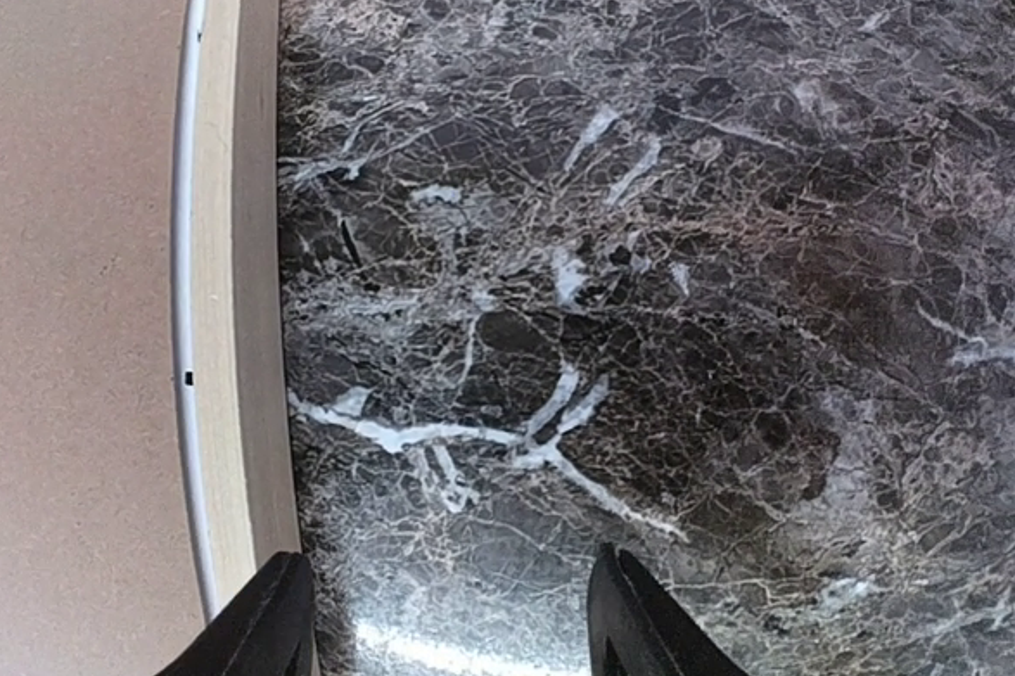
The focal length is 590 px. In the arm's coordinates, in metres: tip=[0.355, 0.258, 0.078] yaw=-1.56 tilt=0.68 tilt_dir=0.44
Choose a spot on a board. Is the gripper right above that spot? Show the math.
Board: at (33, 299)
Going straight down, the gripper lands at: (529, 505)
Offset right in the picture ≈ -0.152 m
Offset up in the picture ≈ 0.057 m
Picture right, in the arm's axes = (cos(yaw), sin(yaw)) = (cos(-1.56), sin(-1.56)) = (0.011, -1.000)
Picture up, in the arm's axes = (-sin(yaw), cos(yaw)) = (1.000, 0.011)
Move = offset right · picture right + offset up · picture up = -0.152 · (0.011, -1.000) + 0.057 · (1.000, 0.011) = (0.055, 0.153) m
New position = tip + move = (0.355, 0.258) + (0.055, 0.153) = (0.410, 0.411) m
Distance to move = √(0.055² + 0.153²) = 0.163 m
Lined up (within 0.02 m)? 0.163 ≥ 0.02, so no
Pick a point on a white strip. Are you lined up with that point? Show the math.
White strip: at (182, 299)
Going straight down, the gripper lands at: (529, 505)
Offset right in the picture ≈ -0.102 m
Offset up in the picture ≈ 0.058 m
Picture right, in the arm's axes = (cos(yaw), sin(yaw)) = (cos(-1.56), sin(-1.56)) = (0.011, -1.000)
Picture up, in the arm's axes = (-sin(yaw), cos(yaw)) = (1.000, 0.011)
Move = offset right · picture right + offset up · picture up = -0.102 · (0.011, -1.000) + 0.058 · (1.000, 0.011) = (0.057, 0.103) m
New position = tip + move = (0.355, 0.258) + (0.057, 0.103) = (0.412, 0.361) m
Distance to move = √(0.057² + 0.103²) = 0.118 m
Lined up (within 0.02 m)? 0.118 ≥ 0.02, so no
